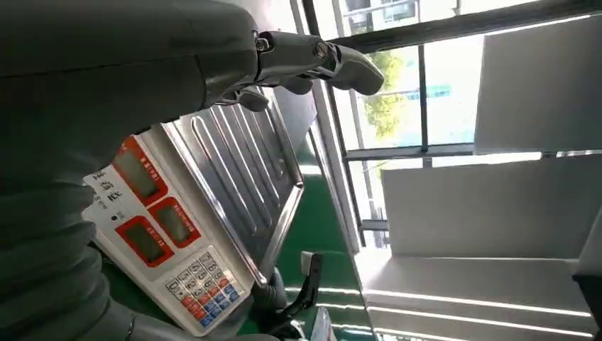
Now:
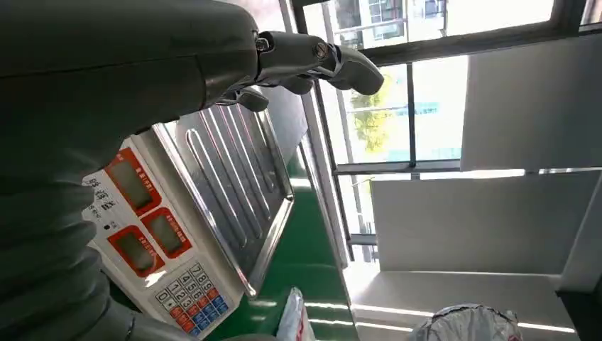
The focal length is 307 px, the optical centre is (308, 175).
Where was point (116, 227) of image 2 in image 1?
[123, 218]
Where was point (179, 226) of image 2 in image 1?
[187, 216]
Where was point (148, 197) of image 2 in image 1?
[154, 187]
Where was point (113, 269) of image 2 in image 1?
[122, 259]
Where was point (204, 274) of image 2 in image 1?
[214, 263]
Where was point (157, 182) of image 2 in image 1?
[163, 171]
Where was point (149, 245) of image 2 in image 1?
[157, 235]
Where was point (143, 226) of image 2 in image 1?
[151, 216]
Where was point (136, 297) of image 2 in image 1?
[146, 286]
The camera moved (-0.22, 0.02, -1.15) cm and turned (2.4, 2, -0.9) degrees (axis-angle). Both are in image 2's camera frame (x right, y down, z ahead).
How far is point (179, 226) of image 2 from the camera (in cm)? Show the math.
Same point in image 1: (187, 216)
Lens distortion: small
Without the rotation = (187, 216) rotated by (-2.4, -2, 0.9) degrees = (173, 228)
Parallax in x = 173 − 179 = -6 px, too small to triangulate
Estimated depth ≈ 39.3 cm
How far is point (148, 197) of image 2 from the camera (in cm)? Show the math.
Same point in image 1: (154, 187)
Lens distortion: small
Without the rotation = (154, 187) rotated by (-2.4, -2, 0.9) degrees = (140, 198)
Parallax in x = 140 − 148 = -8 px, too small to triangulate
Estimated depth ≈ 35.5 cm
